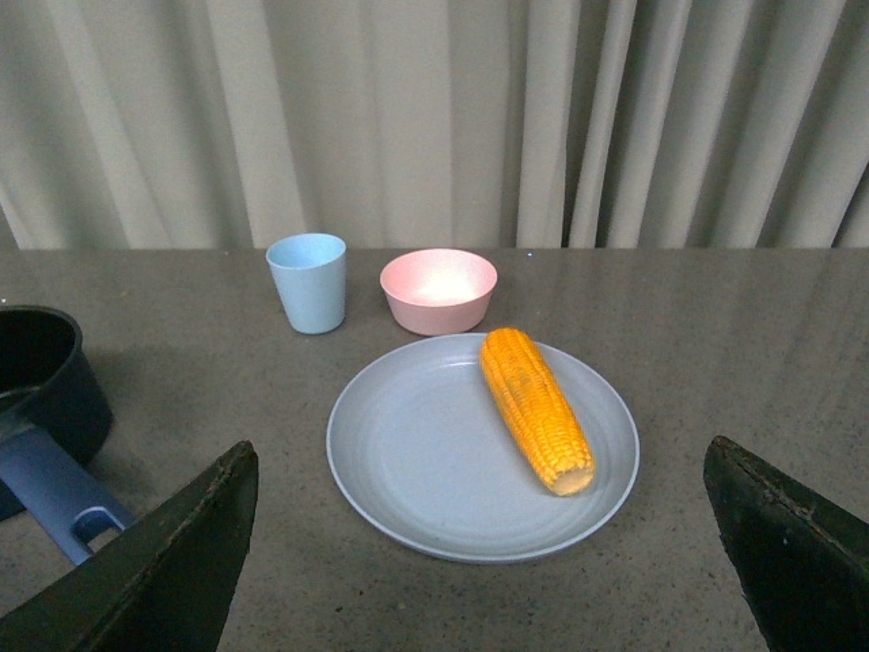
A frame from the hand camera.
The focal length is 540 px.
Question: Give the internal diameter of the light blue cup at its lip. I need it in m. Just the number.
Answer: 0.069

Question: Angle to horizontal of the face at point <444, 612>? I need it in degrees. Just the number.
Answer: 0

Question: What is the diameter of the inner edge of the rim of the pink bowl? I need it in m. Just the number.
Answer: 0.105

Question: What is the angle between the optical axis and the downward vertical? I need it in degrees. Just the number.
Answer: 57

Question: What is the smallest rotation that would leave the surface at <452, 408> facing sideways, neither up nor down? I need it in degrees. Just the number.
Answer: 89

